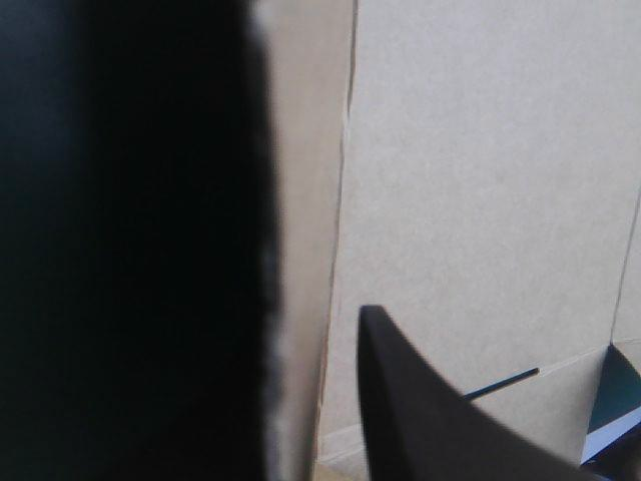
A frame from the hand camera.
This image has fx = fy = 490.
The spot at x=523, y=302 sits twenty-one centimetres from the camera.
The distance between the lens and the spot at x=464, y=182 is seventeen centimetres.
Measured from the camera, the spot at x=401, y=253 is seventeen centimetres away.
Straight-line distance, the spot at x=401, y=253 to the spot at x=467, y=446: ten centimetres.
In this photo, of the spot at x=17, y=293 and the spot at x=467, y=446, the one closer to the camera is the spot at x=467, y=446.
